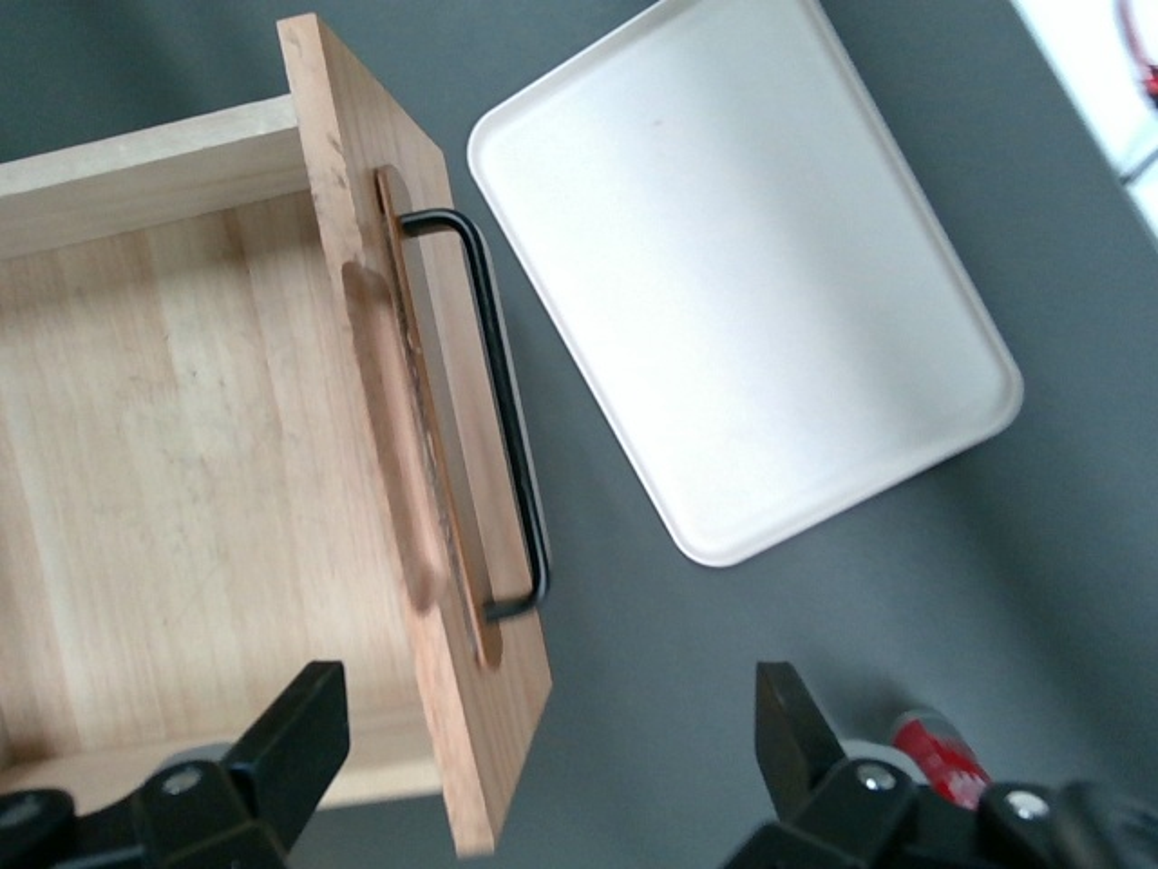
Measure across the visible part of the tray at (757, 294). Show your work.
Physical span ~ 27.4 cm
Edge pixels: (574, 356), (909, 173)
Span in pixels = sqrt((909 - 574)**2 + (356 - 173)**2) = 382 px
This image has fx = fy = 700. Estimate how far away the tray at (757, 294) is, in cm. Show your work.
Depth = focal length * physical span / span in pixels = 700 * 27.4 / 382 = 50.2 cm
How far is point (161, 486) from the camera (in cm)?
36.0
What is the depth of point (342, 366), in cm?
34.3
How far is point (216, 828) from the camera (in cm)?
8.2
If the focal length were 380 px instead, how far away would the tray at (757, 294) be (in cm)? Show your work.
Depth = focal length * physical span / span in pixels = 380 * 27.4 / 382 = 27.3 cm
